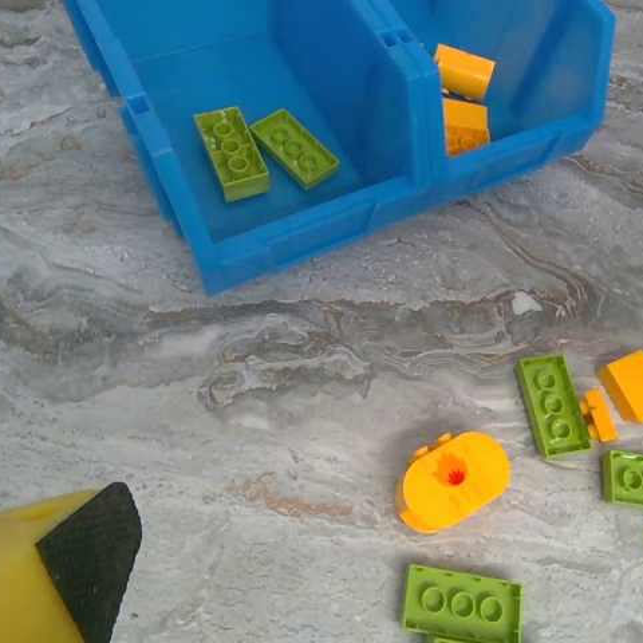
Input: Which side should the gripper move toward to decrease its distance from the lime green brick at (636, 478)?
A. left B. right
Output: B.
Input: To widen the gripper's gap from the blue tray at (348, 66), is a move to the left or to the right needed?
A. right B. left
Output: A.
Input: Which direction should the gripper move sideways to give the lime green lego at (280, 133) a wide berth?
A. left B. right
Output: B.
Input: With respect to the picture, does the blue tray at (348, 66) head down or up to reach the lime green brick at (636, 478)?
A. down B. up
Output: A.
